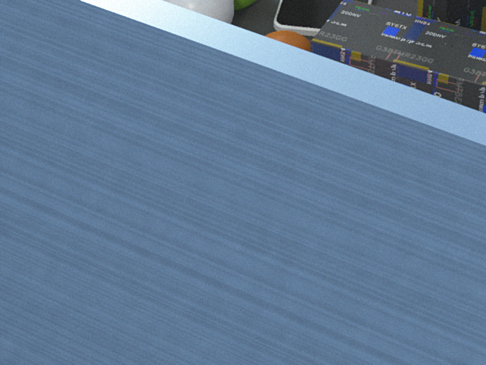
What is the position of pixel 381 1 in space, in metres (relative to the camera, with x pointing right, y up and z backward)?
(0.121, 0.159, -1.408)

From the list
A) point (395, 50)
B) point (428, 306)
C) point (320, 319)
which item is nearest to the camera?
point (428, 306)

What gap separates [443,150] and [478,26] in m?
0.622

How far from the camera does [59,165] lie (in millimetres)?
834

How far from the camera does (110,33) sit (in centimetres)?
75.6

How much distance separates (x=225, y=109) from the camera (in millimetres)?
741

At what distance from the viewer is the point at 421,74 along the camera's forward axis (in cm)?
120.3

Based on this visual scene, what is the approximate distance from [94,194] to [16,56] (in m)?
0.082

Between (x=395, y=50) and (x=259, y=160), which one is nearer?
(x=259, y=160)

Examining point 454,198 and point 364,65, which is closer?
point 454,198

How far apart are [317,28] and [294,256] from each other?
614 millimetres

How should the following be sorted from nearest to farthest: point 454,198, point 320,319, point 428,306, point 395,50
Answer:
point 454,198
point 428,306
point 320,319
point 395,50

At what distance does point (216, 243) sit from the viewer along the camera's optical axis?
798 mm

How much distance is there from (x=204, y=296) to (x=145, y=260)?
3.8cm

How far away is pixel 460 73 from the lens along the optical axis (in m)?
1.195

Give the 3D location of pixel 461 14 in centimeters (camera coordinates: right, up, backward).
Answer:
(17.2, 13.2, -126.6)

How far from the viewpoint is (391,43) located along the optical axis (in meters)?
1.226

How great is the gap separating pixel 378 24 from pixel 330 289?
0.512m

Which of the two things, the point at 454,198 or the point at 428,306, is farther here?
the point at 428,306

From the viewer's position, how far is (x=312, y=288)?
0.776m

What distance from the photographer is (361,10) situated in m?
1.263

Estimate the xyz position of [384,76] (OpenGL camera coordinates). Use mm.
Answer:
(107, 80, -1219)
